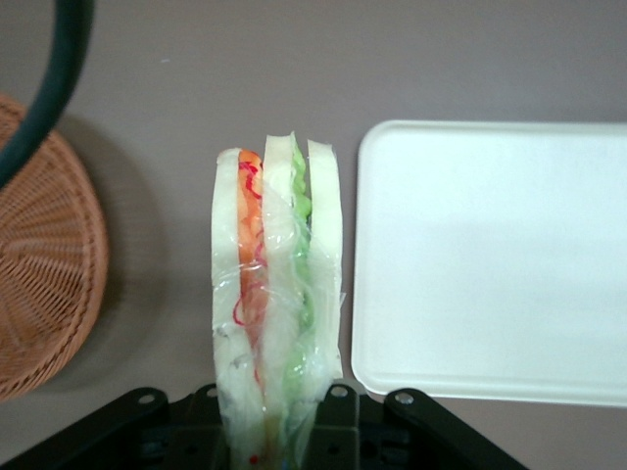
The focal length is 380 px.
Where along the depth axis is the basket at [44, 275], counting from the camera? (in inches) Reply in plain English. Measured from the camera, the basket at [44, 275] is 14.8 in away.
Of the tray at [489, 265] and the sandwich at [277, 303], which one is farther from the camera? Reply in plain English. Comparing the tray at [489, 265] and the sandwich at [277, 303], the more distant object is the tray.
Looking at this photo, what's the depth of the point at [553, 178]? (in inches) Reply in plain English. The distance between the lens and the point at [553, 178] is 14.0 in.
